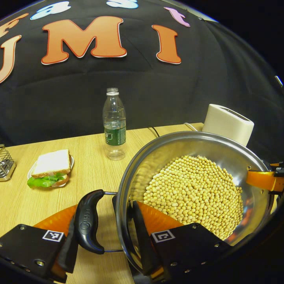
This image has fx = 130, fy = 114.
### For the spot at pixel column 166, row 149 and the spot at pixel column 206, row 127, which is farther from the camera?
The spot at pixel column 206, row 127.

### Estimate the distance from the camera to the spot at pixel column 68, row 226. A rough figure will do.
Approximately 7 centimeters.

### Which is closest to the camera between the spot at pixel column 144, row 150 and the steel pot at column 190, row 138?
The spot at pixel column 144, row 150.

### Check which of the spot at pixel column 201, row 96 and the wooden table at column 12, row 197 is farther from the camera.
The spot at pixel column 201, row 96.

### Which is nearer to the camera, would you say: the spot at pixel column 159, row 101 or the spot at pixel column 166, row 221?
The spot at pixel column 166, row 221.

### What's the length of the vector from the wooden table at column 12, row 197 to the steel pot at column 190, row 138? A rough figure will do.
Approximately 46 centimeters.

